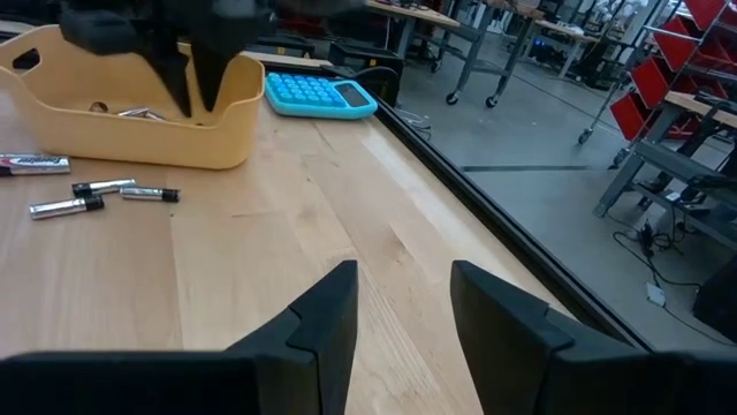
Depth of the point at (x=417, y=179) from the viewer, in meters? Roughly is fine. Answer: Roughly 0.46m.
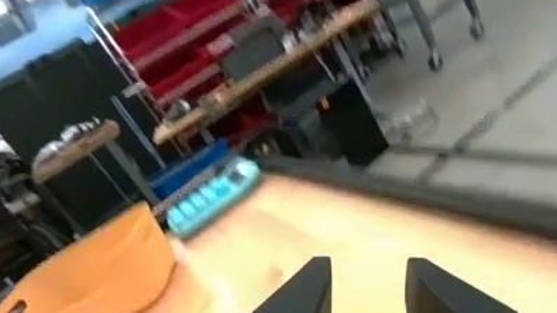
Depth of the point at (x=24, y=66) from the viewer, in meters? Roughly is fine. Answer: Roughly 4.29m.
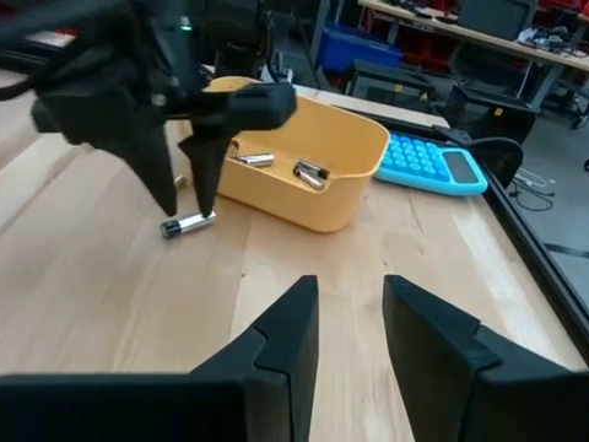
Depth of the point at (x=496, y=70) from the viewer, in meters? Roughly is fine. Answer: Roughly 2.90m.
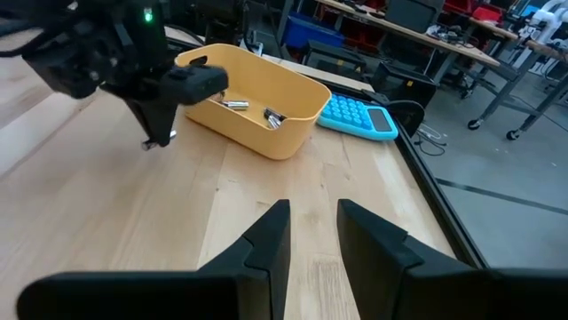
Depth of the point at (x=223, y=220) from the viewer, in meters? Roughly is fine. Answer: Roughly 0.30m.
